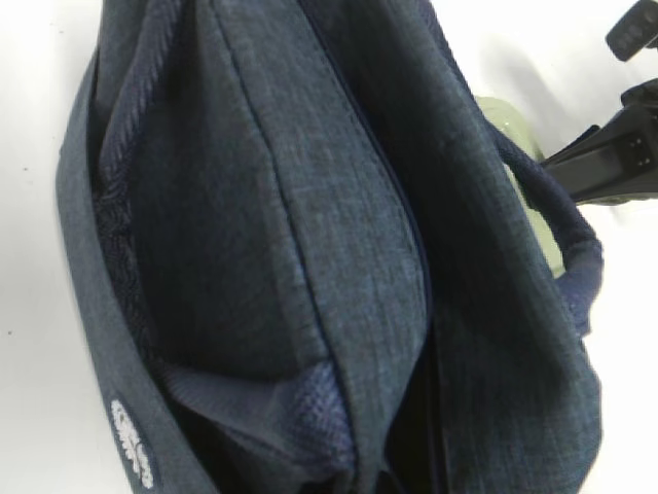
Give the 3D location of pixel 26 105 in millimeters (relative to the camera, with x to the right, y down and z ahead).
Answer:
(-170, -70, 287)

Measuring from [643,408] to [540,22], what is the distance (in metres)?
0.32

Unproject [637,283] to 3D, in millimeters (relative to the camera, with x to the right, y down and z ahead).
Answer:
(242, 42, 400)

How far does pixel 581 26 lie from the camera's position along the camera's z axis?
45.5 cm

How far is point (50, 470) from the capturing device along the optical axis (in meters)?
0.25

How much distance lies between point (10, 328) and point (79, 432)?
0.06 metres

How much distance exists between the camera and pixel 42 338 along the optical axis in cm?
26.1

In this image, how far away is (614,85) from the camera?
45.1 centimetres

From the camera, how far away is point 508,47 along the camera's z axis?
0.42m

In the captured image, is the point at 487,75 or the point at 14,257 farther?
the point at 487,75

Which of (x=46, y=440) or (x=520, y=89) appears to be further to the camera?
(x=520, y=89)

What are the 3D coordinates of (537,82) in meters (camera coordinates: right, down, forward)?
(0.171, -0.121, 0.419)

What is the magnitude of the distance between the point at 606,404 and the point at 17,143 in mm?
411

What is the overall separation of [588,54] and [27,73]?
1.432 feet

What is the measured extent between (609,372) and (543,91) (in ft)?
0.73

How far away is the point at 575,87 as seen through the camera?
433 mm

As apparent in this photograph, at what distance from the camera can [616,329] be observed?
1.250 ft

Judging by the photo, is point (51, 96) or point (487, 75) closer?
point (51, 96)

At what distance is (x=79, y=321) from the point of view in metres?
0.26

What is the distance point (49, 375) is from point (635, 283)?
407mm

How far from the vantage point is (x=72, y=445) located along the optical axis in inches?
10.00
